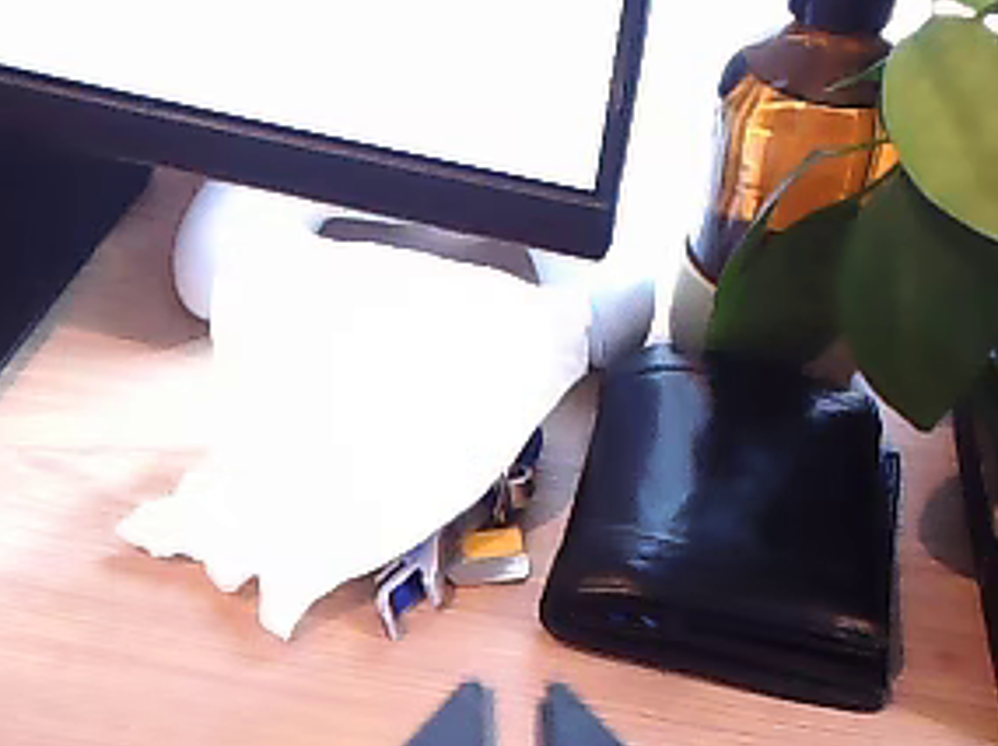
grip width for the black wallet-like pouch @ (726, 555): 8.9 centimetres
distance from the white tissue @ (383, 373) to the black wallet-like pouch @ (726, 555): 10.7 centimetres
